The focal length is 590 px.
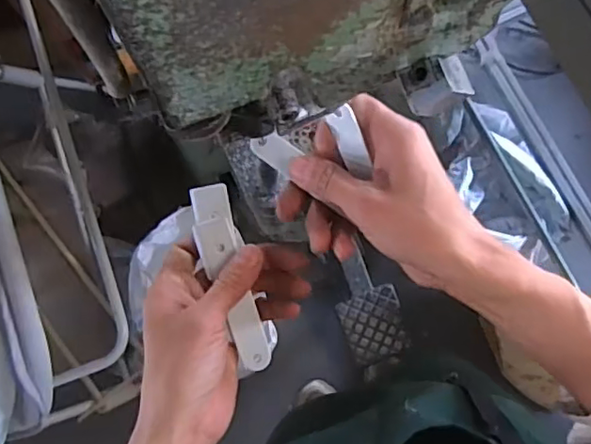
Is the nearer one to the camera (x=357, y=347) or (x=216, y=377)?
(x=216, y=377)

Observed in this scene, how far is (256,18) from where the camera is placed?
15.5cm

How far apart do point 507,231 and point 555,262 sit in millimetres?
121

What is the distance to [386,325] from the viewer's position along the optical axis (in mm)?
1276

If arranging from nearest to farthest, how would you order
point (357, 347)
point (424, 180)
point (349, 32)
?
point (349, 32) < point (424, 180) < point (357, 347)

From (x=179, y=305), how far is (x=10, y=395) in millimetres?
300

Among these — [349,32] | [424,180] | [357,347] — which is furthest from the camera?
[357,347]

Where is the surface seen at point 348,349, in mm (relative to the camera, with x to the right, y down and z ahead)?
(114, 272, 1267)

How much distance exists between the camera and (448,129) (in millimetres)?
1385

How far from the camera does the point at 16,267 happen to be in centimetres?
54.3

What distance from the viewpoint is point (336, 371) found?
1.29 metres

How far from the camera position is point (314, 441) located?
476 millimetres

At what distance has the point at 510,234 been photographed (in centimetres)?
131.1

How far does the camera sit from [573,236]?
4.277 feet

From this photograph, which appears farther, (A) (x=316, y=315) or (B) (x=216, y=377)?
(A) (x=316, y=315)

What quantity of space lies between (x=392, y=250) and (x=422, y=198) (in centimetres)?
3.2

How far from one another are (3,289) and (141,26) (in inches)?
18.30

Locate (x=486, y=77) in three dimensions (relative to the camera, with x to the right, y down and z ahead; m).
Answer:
(0.448, -0.340, 1.395)

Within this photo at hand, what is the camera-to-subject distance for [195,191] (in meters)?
0.37

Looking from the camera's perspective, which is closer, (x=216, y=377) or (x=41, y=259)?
(x=216, y=377)

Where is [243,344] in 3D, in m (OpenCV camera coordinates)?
(-0.033, 0.077, 0.370)

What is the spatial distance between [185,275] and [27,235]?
3.467 feet

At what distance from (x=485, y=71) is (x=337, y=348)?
0.73 m
